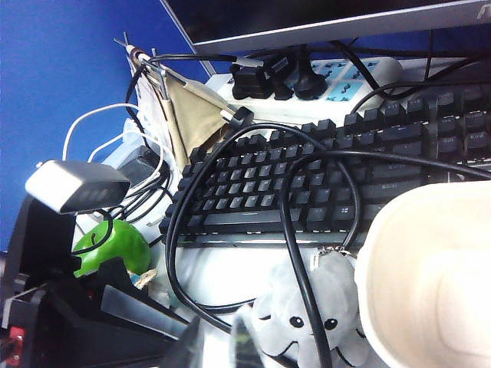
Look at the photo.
Depth-wise, along the approach, the power strip at x=307, y=76 lies in front of the fingers by 35.9 centimetres.
Of the octopus at x=311, y=314 and the black keyboard at x=307, y=184, the one the claw is nearest to is the octopus.
The left/right gap between the gripper fingers and the power strip at x=307, y=76 measures 6.9 centimetres to the right.
